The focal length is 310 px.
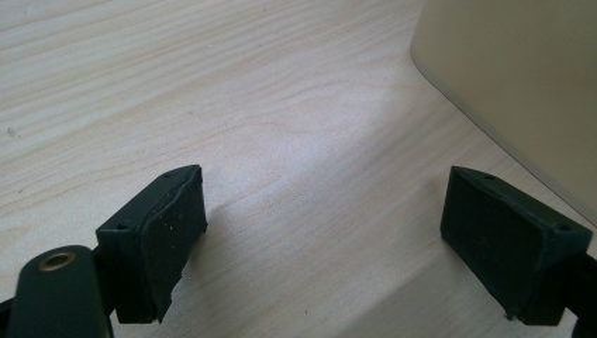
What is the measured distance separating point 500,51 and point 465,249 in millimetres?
94

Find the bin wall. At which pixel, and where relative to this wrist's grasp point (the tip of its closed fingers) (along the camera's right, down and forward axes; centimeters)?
[523, 85], offset (9.0, -4.5, 2.1)

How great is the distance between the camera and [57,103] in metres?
0.161

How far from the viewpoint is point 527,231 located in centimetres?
7.5

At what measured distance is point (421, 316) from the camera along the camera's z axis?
0.118 m

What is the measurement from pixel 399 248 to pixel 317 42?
13.0 cm

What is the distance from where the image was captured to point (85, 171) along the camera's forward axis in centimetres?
14.3

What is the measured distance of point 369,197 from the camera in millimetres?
141

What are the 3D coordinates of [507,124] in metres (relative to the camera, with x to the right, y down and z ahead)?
(0.103, -0.022, 0.150)

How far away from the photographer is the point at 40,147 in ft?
0.487

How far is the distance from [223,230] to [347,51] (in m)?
0.128

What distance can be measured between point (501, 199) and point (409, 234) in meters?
0.055

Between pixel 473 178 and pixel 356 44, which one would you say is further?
pixel 356 44

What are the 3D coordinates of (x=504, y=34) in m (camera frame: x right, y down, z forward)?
(0.088, -0.058, 0.130)

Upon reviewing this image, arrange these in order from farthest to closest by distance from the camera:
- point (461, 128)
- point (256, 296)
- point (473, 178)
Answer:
point (461, 128) > point (256, 296) > point (473, 178)

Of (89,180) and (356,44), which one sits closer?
(89,180)

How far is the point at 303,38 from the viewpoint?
191mm

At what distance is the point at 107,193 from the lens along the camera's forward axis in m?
0.139
